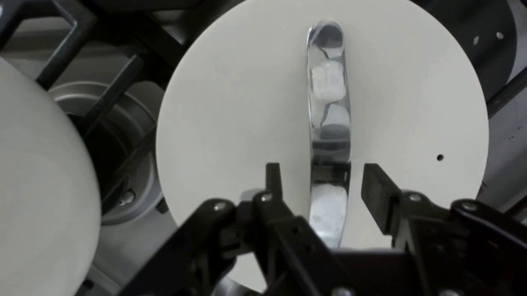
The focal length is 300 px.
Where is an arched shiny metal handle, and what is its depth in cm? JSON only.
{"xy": [330, 112], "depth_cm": 15.7}
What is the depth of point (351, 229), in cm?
18.9
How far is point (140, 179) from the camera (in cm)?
25.5
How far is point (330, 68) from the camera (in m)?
0.15
